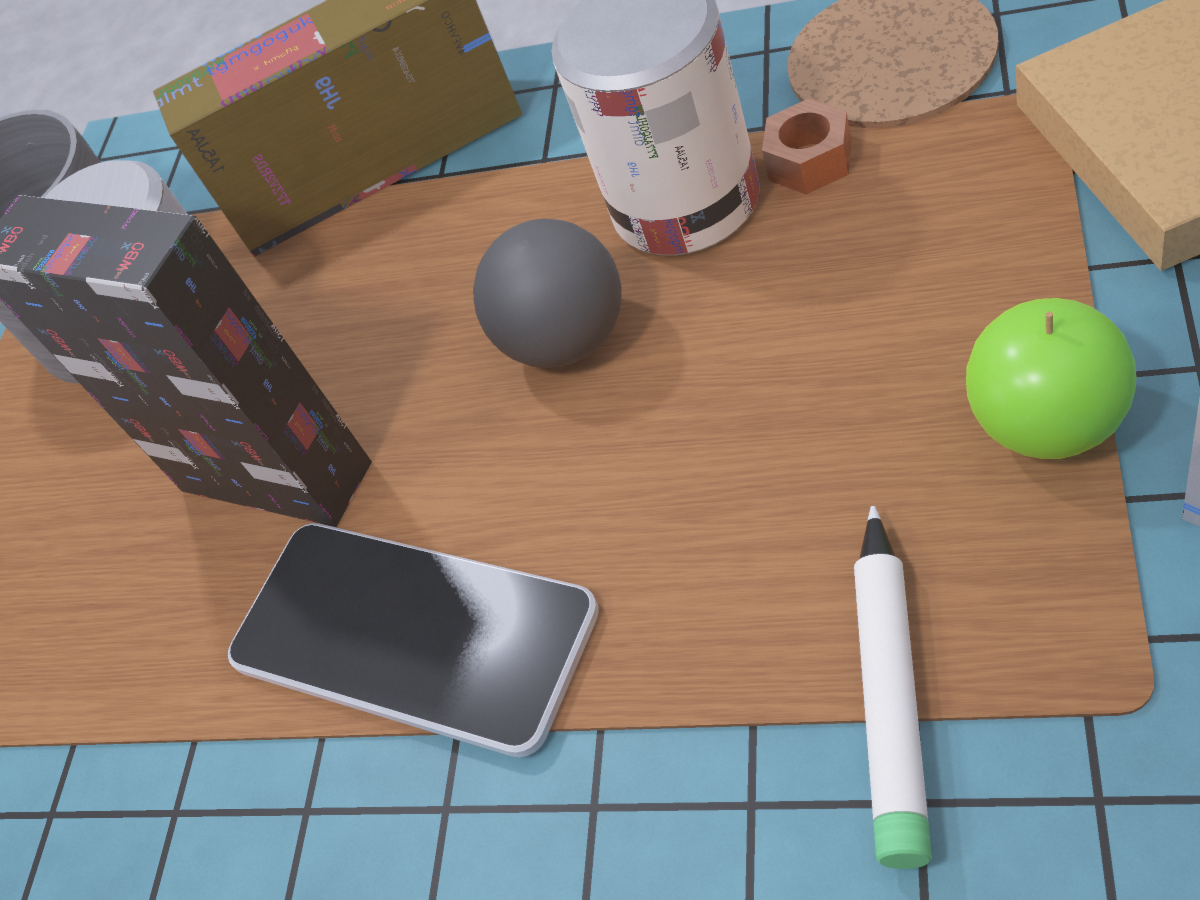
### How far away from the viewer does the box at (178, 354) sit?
51.0 centimeters

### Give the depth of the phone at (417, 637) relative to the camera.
54.8 centimeters

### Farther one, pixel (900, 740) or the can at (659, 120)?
The can at (659, 120)

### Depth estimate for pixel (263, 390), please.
54.2 centimeters

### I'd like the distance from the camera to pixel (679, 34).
56.2 centimeters

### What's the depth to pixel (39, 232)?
51.0 centimeters

